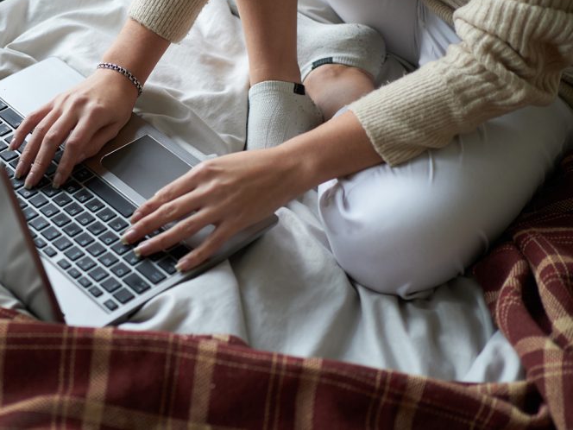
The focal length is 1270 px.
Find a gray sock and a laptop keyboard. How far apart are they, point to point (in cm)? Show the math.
Gray sock: pixel (338, 47), depth ≈ 132.8 cm
Laptop keyboard: pixel (71, 215), depth ≈ 111.7 cm
Difference in the image plane ≈ 31.5 cm
Depth difference = 132.8 - 111.7 = 21.1 cm
Distance = sqrt(difference in the image plane^2 + depth difference^2) = sqrt(31.5^2 + 21.1^2) = 37.9 cm
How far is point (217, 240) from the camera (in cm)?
109.2
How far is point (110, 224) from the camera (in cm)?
111.0
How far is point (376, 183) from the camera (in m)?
1.15
